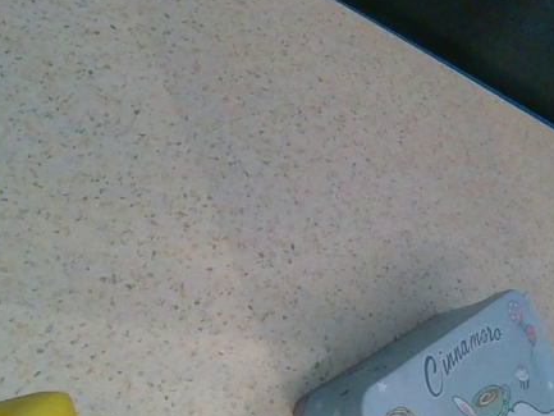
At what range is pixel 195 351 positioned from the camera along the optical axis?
29.7 centimetres

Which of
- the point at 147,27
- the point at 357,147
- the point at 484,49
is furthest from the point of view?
the point at 484,49

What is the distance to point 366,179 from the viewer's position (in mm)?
421

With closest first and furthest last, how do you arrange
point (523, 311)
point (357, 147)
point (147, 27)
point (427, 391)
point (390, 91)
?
point (427, 391), point (523, 311), point (147, 27), point (357, 147), point (390, 91)

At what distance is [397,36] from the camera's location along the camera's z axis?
53.7cm

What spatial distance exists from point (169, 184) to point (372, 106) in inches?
8.63

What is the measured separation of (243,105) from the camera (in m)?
0.39

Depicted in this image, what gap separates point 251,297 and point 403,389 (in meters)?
0.12

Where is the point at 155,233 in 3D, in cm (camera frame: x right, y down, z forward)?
(-7.5, 1.6, 31.4)

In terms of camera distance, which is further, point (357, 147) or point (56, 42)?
point (357, 147)

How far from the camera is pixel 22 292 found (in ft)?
0.88

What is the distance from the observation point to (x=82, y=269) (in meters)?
0.29

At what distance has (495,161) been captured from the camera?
528mm

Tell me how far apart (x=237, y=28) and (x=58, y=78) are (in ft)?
0.50

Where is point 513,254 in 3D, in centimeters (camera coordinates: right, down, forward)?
(23.9, 4.6, 48.4)

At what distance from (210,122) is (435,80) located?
0.28 meters

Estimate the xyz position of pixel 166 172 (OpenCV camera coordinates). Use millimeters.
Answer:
(-71, -23, 334)

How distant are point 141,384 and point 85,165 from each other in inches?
5.24

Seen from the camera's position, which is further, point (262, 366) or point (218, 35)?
point (218, 35)

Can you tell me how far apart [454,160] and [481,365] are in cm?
24.7

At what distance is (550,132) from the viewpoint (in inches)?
24.24

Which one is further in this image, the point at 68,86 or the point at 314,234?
the point at 314,234

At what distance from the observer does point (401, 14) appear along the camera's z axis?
53.0 cm
